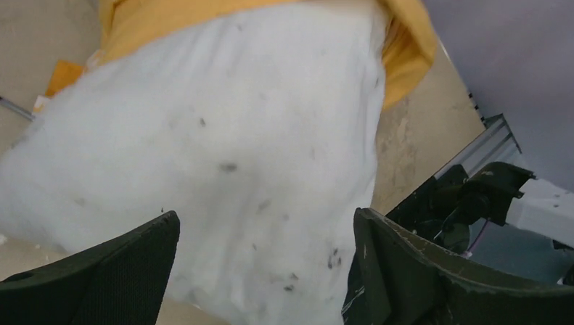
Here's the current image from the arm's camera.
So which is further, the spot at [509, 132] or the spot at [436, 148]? the spot at [509, 132]
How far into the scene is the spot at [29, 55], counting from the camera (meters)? 0.355 meters
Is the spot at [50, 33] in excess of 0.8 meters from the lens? no
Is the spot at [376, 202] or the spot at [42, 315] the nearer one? the spot at [42, 315]
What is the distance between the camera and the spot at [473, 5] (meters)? 0.619 meters
